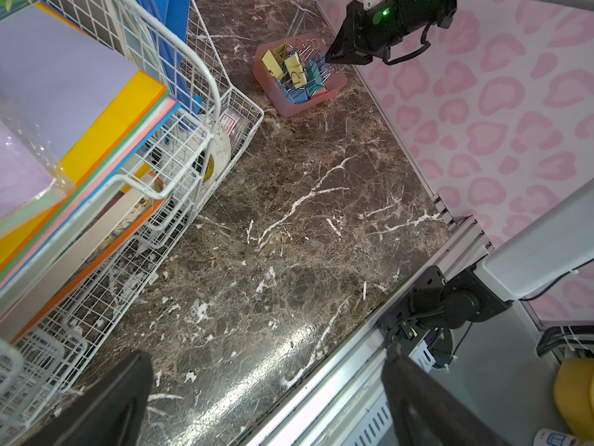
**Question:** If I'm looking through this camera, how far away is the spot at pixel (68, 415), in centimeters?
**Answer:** 5.5

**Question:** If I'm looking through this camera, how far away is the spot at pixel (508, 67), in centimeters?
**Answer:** 54.0

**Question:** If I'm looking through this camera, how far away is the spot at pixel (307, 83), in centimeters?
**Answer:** 49.1

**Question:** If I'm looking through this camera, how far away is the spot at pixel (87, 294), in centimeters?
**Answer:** 26.6

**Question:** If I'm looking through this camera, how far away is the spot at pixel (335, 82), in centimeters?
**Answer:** 52.8

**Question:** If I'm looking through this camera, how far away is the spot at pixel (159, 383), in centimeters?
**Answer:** 27.9

